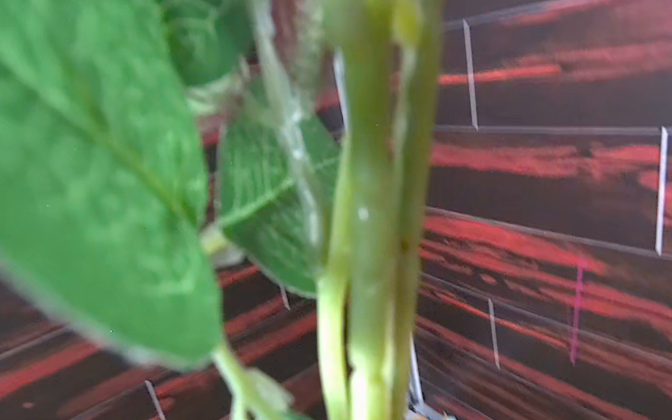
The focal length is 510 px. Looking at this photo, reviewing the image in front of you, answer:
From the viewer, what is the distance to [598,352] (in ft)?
1.896

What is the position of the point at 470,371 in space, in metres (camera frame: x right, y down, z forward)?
(0.224, 0.250, 0.800)

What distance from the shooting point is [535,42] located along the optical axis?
54.8 cm

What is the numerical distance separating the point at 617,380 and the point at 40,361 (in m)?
0.705

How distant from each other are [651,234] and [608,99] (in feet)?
0.426

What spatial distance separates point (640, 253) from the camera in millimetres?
505

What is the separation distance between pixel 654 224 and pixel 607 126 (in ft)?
0.328

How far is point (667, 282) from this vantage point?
48.7 centimetres

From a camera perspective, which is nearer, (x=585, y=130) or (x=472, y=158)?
(x=585, y=130)

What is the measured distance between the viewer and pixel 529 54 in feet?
1.832

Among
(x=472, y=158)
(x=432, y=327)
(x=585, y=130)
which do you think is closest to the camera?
(x=585, y=130)

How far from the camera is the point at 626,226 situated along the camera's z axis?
0.510 meters

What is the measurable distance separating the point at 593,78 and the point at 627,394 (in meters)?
0.336

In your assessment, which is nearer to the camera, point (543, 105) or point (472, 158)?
point (543, 105)

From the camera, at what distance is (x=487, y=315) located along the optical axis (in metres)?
0.725

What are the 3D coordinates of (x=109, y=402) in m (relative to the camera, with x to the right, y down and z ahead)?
(-0.310, 0.249, 0.684)

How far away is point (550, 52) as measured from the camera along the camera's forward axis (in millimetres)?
536

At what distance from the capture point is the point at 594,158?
523 mm

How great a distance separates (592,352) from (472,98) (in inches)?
12.68

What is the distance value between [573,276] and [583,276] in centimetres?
1.2

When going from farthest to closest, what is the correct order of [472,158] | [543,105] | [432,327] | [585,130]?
[432,327] > [472,158] > [543,105] > [585,130]

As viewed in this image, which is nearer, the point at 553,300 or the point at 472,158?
the point at 553,300

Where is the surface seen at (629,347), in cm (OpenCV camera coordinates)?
(33.1, 14.5, 54.1)
